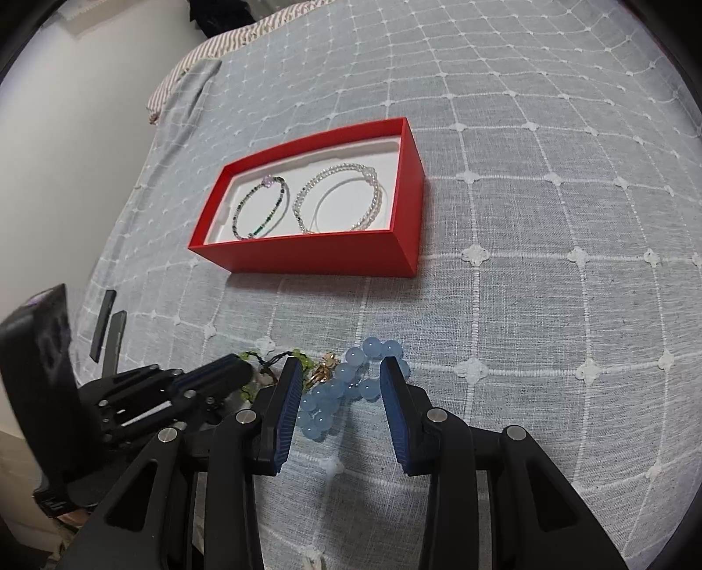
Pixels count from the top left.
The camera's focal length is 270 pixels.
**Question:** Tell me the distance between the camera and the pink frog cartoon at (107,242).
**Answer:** Not visible

**Question:** Point to a grey cloth, then give the depth in cm.
**Answer:** (527,219), 12.5 centimeters

**Question:** At which pixel can you see the red box, and how far away, in cm?
**Answer:** (316,259), 14.9 centimeters

